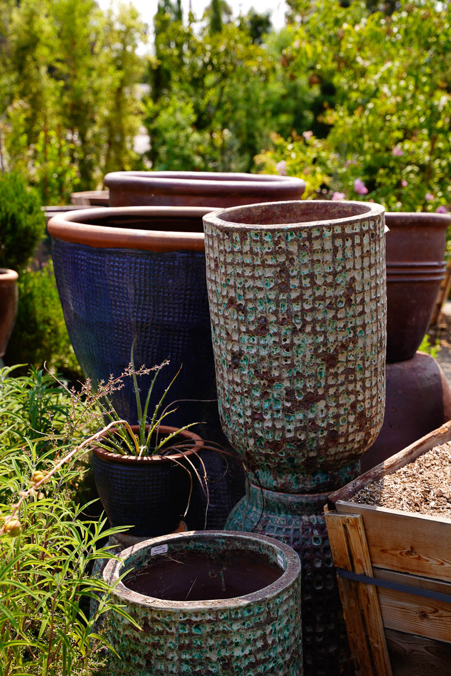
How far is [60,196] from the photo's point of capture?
7777 mm

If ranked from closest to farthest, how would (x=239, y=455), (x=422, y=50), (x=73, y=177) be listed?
(x=239, y=455)
(x=422, y=50)
(x=73, y=177)

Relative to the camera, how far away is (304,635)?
5.96 feet

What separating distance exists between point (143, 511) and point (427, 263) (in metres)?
1.66

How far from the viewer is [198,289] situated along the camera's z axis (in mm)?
2129

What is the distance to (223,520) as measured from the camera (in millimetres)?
2412

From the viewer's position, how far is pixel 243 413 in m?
1.79

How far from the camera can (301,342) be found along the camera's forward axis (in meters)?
1.67

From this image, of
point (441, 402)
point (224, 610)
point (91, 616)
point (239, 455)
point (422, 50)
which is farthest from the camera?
point (422, 50)

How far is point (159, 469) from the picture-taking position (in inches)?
70.5

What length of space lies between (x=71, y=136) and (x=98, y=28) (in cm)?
183

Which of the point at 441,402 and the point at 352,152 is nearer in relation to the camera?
the point at 441,402

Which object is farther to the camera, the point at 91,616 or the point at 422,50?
the point at 422,50

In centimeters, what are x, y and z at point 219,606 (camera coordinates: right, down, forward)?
(-1, 55, 132)

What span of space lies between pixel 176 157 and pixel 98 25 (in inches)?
96.1

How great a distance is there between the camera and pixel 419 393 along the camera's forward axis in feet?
8.86

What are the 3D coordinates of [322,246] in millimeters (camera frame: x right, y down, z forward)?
(242, -230, 1615)

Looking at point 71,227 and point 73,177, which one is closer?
point 71,227

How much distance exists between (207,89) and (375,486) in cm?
1019

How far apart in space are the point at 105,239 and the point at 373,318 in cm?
91

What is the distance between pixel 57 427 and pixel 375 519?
1.43 meters

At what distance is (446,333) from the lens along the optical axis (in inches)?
253

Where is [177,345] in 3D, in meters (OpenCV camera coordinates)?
(-0.16, 0.02, 2.18)
